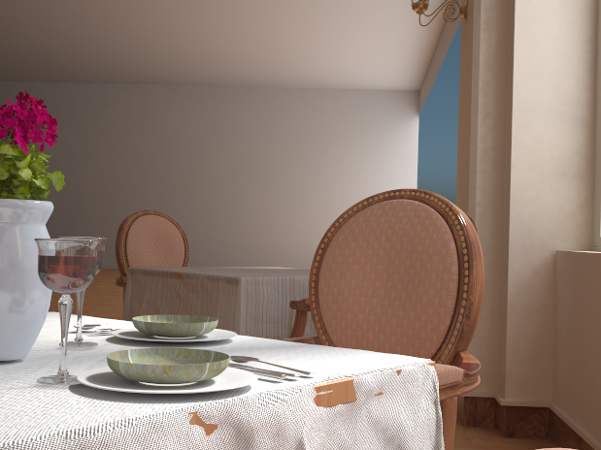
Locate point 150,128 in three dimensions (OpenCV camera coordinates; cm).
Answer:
(-324, -208, 1862)

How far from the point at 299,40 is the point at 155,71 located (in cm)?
426

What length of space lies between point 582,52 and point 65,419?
3.38 meters

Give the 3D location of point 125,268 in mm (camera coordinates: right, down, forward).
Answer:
(-820, 203, 4073)

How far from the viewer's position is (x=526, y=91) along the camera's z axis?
3647mm

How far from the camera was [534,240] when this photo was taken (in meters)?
3.64

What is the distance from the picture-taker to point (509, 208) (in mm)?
3654

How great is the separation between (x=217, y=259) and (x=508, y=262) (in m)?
15.1

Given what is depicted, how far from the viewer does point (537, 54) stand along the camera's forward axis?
3646mm

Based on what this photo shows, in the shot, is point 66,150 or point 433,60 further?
point 66,150

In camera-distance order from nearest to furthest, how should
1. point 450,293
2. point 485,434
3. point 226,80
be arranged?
point 450,293, point 485,434, point 226,80

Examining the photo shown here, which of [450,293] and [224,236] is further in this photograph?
[224,236]

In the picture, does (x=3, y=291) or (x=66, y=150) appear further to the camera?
(x=66, y=150)

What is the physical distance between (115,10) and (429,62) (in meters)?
5.73

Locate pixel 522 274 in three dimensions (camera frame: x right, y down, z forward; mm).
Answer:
(945, 213, 3637)

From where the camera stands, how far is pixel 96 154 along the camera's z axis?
18.7 metres

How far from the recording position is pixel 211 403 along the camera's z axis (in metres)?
0.76

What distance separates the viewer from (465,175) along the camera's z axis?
4.01 meters

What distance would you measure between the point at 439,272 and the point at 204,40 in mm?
13060

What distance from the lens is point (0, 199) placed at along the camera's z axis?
3.01ft

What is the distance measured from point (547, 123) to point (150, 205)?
51.0 ft

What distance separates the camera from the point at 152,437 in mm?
697

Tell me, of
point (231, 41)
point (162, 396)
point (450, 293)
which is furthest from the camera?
point (231, 41)
